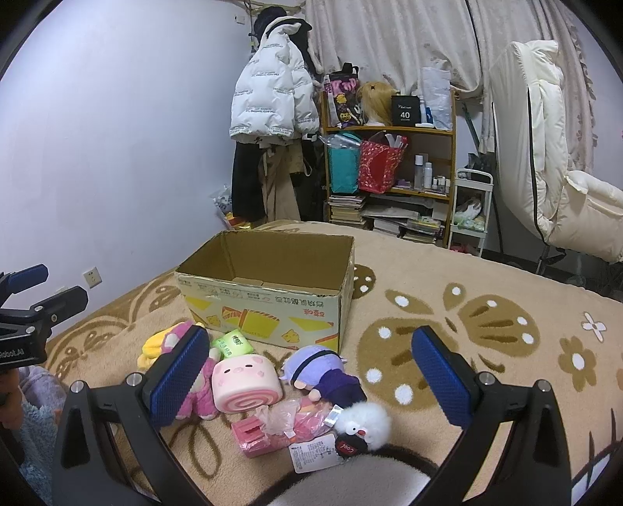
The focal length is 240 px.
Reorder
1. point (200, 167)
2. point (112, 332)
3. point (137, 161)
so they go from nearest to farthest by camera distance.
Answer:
point (112, 332) < point (137, 161) < point (200, 167)

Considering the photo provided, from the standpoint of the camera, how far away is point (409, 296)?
40.2 cm

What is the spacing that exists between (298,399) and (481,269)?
0.485 meters

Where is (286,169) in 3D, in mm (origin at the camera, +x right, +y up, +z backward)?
(-132, 498, -1283)

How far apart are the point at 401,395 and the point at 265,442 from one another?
0.542ft

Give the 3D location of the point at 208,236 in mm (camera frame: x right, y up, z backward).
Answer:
(-635, 137, -1406)

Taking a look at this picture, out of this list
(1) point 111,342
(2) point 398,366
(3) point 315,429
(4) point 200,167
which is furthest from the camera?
(4) point 200,167

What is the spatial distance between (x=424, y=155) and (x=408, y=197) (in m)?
0.246

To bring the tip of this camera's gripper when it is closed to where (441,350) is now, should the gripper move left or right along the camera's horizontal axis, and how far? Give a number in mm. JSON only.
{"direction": "right", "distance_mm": 50}

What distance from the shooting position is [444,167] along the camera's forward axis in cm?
112.6

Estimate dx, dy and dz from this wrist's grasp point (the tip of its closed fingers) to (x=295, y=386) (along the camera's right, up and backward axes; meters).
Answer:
(-0.017, -0.102, -0.103)

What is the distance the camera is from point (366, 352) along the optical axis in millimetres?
307

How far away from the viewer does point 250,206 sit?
4.298ft

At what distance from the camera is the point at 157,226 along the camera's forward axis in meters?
1.124

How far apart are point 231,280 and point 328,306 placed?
276 mm

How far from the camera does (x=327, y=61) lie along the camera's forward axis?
1.093m

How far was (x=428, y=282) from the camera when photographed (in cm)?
43.4

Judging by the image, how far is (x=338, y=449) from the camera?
0.178 meters

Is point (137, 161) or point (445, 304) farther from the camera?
point (137, 161)

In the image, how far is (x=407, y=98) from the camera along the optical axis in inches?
35.85

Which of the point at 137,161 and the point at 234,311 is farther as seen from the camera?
the point at 137,161

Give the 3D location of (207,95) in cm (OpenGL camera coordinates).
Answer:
(-61.9, 97.7, -110.7)

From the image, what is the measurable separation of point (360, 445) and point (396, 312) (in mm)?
232

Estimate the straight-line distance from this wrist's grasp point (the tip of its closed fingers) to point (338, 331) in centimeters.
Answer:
16.3

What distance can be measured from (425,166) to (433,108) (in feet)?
1.045

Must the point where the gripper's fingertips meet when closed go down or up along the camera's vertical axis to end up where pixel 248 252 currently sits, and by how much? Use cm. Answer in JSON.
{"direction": "up", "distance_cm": 4.8}

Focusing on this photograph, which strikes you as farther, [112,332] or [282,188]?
[282,188]
